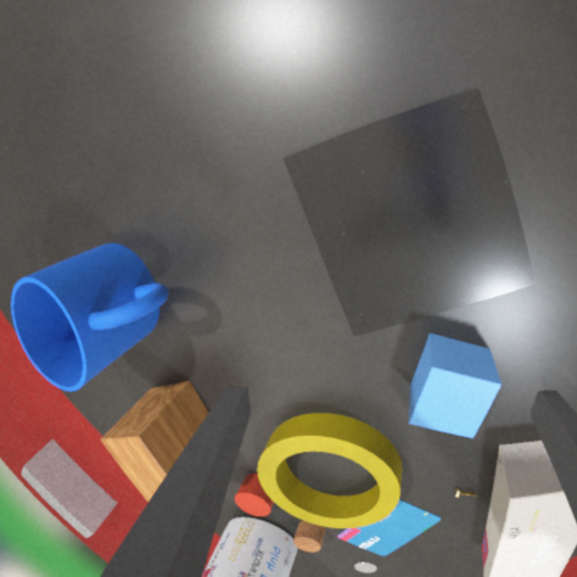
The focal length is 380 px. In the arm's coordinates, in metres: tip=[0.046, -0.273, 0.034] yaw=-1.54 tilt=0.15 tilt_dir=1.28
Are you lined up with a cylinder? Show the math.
Cylinder: pixel (253, 497)
Spot straight below the gripper: (406, 290)
Offset right in the image ≈ -0.101 m
Offset up in the image ≈ -0.177 m
Image right, in the arm's axes = (cos(yaw), sin(yaw)) = (cos(-1.54), sin(-1.54)) = (0.031, -1.000)
Image up, in the arm's axes = (-sin(yaw), cos(yaw)) = (1.000, 0.031)
Move = offset right * image right + offset up * image up = -0.101 * (0.031, -1.000) + (-0.177) * (1.000, 0.031) = (-0.180, 0.096) m
Goal = tip + move = (0.046, -0.273) + (-0.180, 0.096) = (-0.134, -0.177) m
Length of the move = sqrt((-0.180)^2 + 0.096^2) = 0.204 m
Lined up (within 0.02 m)? 0.204 >= 0.02, so no
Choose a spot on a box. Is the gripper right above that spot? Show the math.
Box: pixel (527, 516)
Spot straight below the gripper: (406, 290)
Offset right in the image ≈ 0.095 m
Offset up in the image ≈ -0.129 m
Image right, in the arm's axes = (cos(yaw), sin(yaw)) = (cos(-1.54), sin(-1.54)) = (0.031, -1.000)
Image up, in the arm's axes = (-sin(yaw), cos(yaw)) = (1.000, 0.031)
Move = offset right * image right + offset up * image up = 0.095 * (0.031, -1.000) + (-0.129) * (1.000, 0.031) = (-0.126, -0.099) m
Goal = tip + move = (0.046, -0.273) + (-0.126, -0.099) = (-0.080, -0.372) m
Length of the move = sqrt((-0.126)^2 + (-0.099)^2) = 0.160 m
Lined up (within 0.02 m)? 0.160 >= 0.02, so no
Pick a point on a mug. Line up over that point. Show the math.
Mug: pixel (80, 301)
Spot straight below the gripper: (406, 290)
Offset right in the image ≈ -0.172 m
Offset up in the image ≈ 0.002 m
Image right, in the arm's axes = (cos(yaw), sin(yaw)) = (cos(-1.54), sin(-1.54)) = (0.031, -1.000)
Image up, in the arm's axes = (-sin(yaw), cos(yaw)) = (1.000, 0.031)
Move = offset right * image right + offset up * image up = -0.172 * (0.031, -1.000) + 0.002 * (1.000, 0.031) = (-0.003, 0.172) m
Goal = tip + move = (0.046, -0.273) + (-0.003, 0.172) = (0.043, -0.101) m
Length of the move = sqrt((-0.003)^2 + 0.172^2) = 0.172 m
Lined up before the move (within 0.02 m)? 0.172 >= 0.02, so no
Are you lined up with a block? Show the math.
Block: pixel (453, 386)
Spot straight below the gripper: (406, 290)
Offset right in the image ≈ 0.028 m
Offset up in the image ≈ -0.037 m
Image right, in the arm's axes = (cos(yaw), sin(yaw)) = (cos(-1.54), sin(-1.54)) = (0.031, -1.000)
Image up, in the arm's axes = (-sin(yaw), cos(yaw)) = (1.000, 0.031)
Move = offset right * image right + offset up * image up = 0.028 * (0.031, -1.000) + (-0.037) * (1.000, 0.031) = (-0.036, -0.029) m
Goal = tip + move = (0.046, -0.273) + (-0.036, -0.029) = (0.010, -0.302) m
Length of the move = sqrt((-0.036)^2 + (-0.029)^2) = 0.046 m
Lined up (within 0.02 m)? 0.046 >= 0.02, so no
